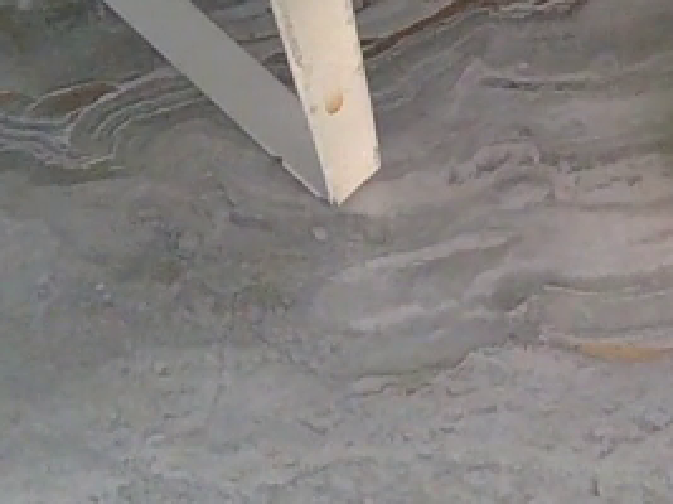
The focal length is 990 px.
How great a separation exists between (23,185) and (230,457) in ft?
0.220

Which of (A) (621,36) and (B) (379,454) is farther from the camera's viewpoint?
(A) (621,36)

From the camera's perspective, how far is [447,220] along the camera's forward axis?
186 millimetres

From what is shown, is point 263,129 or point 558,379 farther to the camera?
point 263,129

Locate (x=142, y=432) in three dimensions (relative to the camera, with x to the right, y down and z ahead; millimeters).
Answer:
(-33, 32, 176)

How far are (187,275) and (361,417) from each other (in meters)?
0.042

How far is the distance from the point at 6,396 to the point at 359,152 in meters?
0.076

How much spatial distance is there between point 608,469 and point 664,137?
0.066 m

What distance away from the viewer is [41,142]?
0.653 ft

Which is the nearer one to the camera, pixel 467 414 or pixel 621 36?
pixel 467 414

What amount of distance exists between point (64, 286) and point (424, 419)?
2.78 inches

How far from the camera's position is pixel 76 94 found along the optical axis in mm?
203

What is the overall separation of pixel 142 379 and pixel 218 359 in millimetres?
14

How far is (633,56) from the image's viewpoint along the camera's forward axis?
195 mm

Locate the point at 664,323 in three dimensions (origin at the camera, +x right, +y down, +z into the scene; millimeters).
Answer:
(59, 13, 174)

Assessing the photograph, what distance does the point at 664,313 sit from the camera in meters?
0.175

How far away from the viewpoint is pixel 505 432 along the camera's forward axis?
6.68 inches

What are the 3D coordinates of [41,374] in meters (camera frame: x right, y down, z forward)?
(-0.052, 0.022, 0.181)

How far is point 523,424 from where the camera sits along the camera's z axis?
17.0 cm

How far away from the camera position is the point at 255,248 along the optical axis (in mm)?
187

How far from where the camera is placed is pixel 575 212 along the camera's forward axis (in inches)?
7.24
